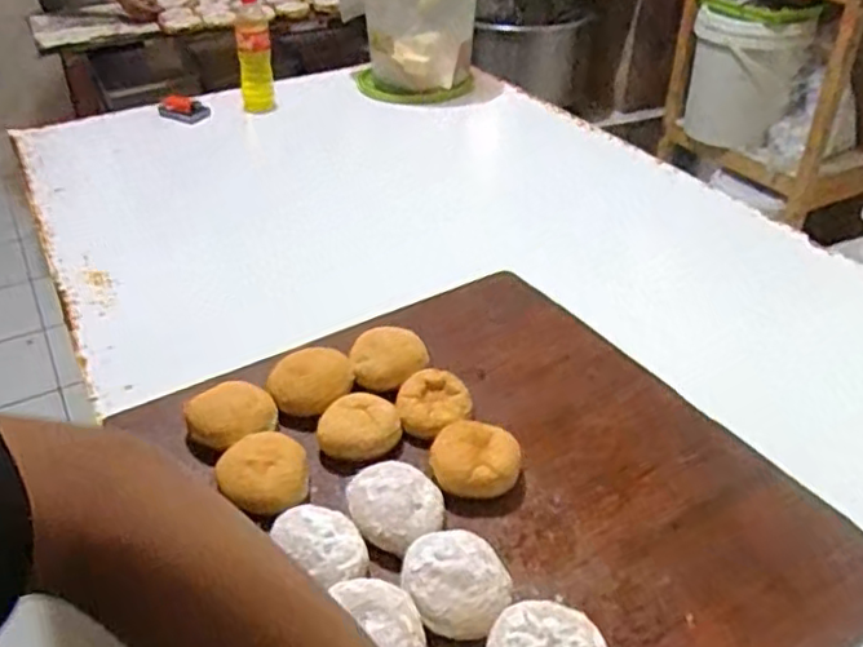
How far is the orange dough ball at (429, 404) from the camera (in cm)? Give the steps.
Opposite edges: (401, 424), (466, 386)
Physical size ≈ 8.1 cm
Size in pixels = √((466 - 401)² + (424 - 386)²) = 75 px
Focal length ≈ 780 px
Depth = focal length × physical size / size in pixels = 780 × 8.1 / 75 = 84.2 cm
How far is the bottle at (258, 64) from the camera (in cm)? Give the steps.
Opposite edges: (252, 26), (259, 114)
Physical size ≈ 17.8 cm
Size in pixels = √((259 - 252)² + (114 - 26)²) = 88 px
Depth = focal length × physical size / size in pixels = 780 × 17.8 / 88 = 157.8 cm
